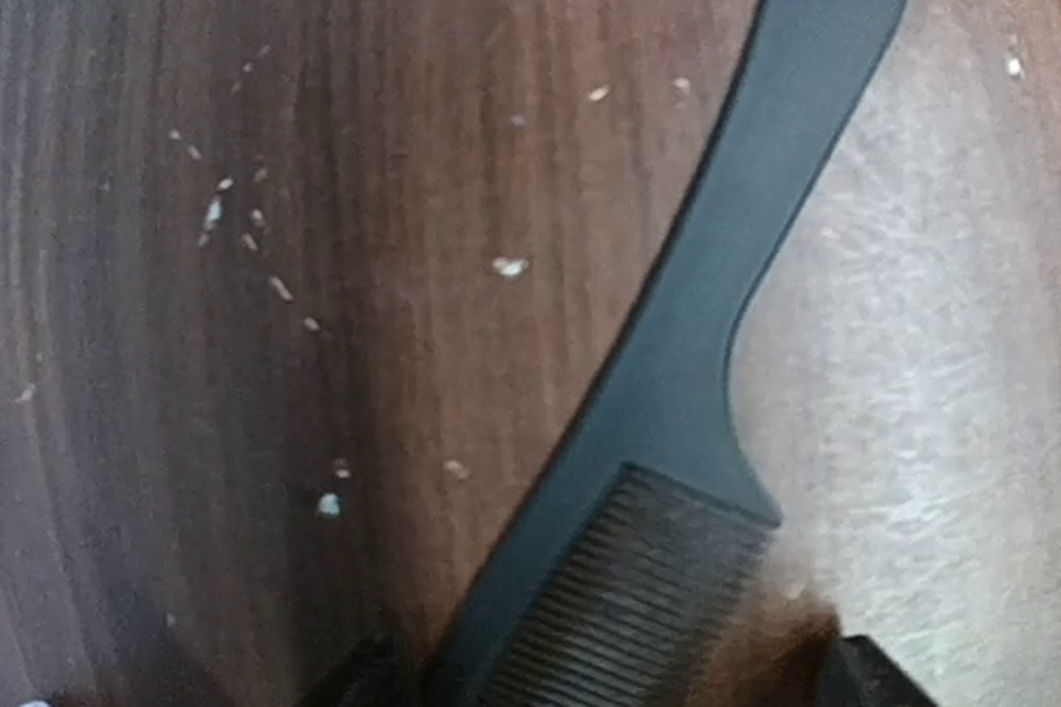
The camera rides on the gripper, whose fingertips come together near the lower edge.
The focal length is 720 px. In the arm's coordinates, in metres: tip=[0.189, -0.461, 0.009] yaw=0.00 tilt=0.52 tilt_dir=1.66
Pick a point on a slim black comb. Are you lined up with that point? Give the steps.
Slim black comb: pixel (590, 614)
Where the gripper would land: (620, 674)
Gap right in the picture ≈ -0.005 m
Gap up in the picture ≈ 0.010 m
Picture right, in the arm's axes = (cos(yaw), sin(yaw)) = (cos(0.00), sin(0.00)) = (1.000, 0.000)
Picture up, in the arm's axes = (-sin(yaw), cos(yaw)) = (0.000, 1.000)
Move = gap right × picture right + gap up × picture up = -0.005 × (1.000, 0.000) + 0.010 × (0.000, 1.000) = (-0.005, 0.010) m
Target = tip + move = (0.189, -0.461) + (-0.005, 0.010) = (0.184, -0.451) m
Distance to move = √((-0.005)² + 0.010²) = 0.011 m
Lined up (within 0.02 m)? 0.011 < 0.02, so yes
